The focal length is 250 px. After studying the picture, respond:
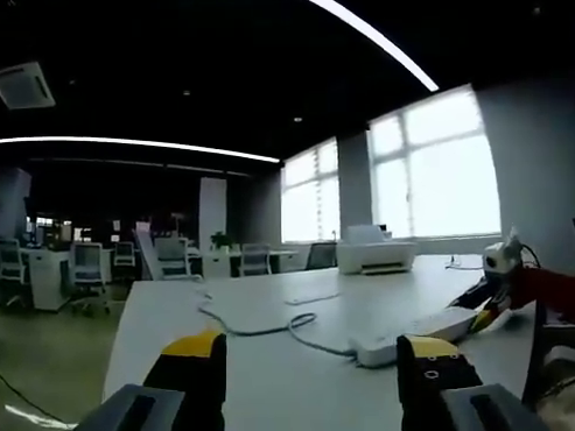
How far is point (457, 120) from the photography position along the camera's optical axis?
2179 millimetres

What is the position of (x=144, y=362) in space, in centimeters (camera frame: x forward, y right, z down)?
(26.1, -21.3, 20.8)

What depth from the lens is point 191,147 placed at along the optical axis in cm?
377.7

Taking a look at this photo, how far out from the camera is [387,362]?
0.265 m

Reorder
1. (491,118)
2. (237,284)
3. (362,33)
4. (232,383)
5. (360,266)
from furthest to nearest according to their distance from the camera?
1. (491,118)
2. (362,33)
3. (360,266)
4. (237,284)
5. (232,383)

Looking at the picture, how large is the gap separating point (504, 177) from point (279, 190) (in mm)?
4147

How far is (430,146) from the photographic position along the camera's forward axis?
8.189ft

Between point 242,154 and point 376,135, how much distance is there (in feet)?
7.576

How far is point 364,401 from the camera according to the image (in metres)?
0.193

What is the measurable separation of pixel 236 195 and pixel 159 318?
6.065 m

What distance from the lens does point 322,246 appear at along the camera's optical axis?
10.074 ft

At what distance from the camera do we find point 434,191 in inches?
97.16

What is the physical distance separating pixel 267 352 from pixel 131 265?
5119 mm

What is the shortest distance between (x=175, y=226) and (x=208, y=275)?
3416 millimetres

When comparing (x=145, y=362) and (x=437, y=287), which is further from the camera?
(x=437, y=287)

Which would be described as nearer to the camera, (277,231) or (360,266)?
(360,266)

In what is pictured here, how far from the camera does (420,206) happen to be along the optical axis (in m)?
2.617

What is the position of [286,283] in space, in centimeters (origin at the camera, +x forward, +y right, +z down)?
(103.8, -0.7, 29.6)

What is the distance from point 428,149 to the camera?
2527 mm

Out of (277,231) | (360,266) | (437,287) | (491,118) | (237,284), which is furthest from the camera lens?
(277,231)

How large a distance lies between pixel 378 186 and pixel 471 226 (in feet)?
4.519

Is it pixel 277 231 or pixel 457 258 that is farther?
pixel 277 231

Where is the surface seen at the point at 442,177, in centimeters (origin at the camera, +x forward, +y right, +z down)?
(238.0, 176.5, -45.3)
